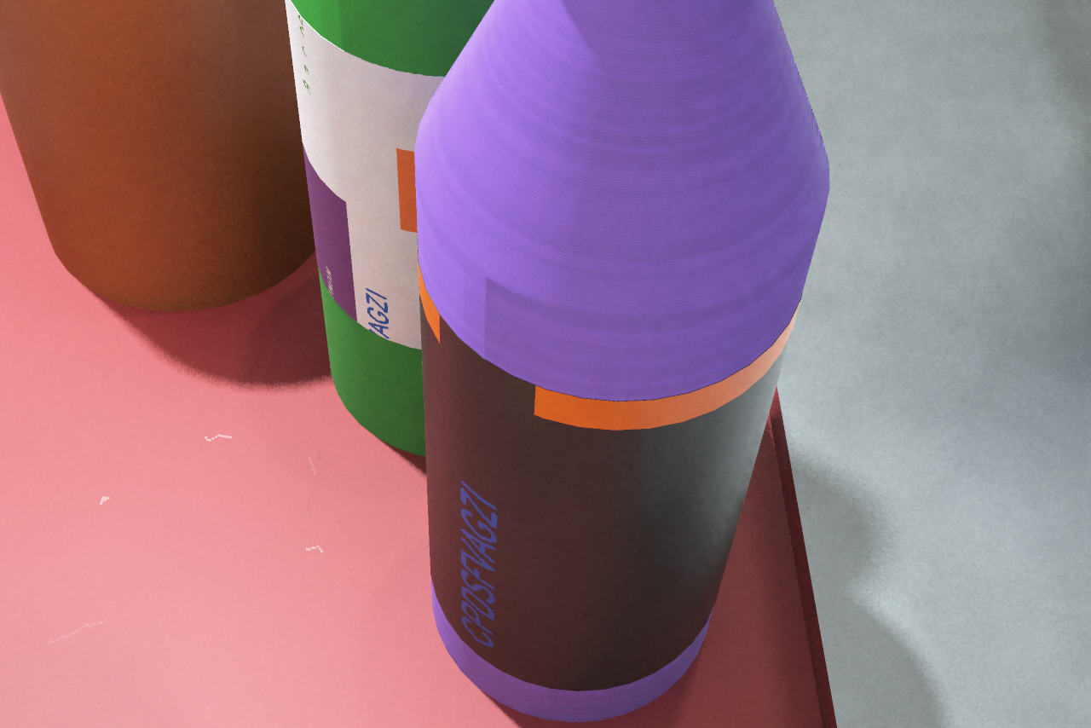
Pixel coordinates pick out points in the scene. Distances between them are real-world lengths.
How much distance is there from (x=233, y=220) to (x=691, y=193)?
0.577ft

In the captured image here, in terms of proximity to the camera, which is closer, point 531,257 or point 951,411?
point 531,257

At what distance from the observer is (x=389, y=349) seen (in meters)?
0.31

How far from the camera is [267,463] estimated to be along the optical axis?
0.34 meters

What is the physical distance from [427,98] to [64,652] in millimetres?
141

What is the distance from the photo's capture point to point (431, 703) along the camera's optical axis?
11.98 inches

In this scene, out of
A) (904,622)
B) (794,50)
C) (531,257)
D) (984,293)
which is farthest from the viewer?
(794,50)

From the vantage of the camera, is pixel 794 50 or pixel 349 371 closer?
pixel 349 371

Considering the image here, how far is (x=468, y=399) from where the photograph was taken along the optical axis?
0.750ft

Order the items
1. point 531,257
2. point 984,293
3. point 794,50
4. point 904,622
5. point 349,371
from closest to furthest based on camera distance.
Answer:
1. point 531,257
2. point 904,622
3. point 349,371
4. point 984,293
5. point 794,50

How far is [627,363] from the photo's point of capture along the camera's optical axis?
20.6 cm

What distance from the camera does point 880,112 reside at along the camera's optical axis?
0.40 m

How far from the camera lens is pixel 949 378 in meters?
0.34

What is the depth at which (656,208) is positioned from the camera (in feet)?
0.63

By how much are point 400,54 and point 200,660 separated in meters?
0.14

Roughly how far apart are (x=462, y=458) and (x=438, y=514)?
0.03 meters

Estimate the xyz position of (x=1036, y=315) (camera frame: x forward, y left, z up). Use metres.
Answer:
(0.357, -0.116, 0.011)

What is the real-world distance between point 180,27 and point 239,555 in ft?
0.36

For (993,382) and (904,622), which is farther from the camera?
(993,382)

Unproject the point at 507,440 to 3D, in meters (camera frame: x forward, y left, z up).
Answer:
(0.229, 0.006, -0.012)

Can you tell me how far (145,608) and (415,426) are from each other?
0.224ft

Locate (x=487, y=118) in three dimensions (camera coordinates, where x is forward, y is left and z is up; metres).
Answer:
(0.195, 0.007, 0.032)

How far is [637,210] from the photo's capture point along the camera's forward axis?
0.626 feet
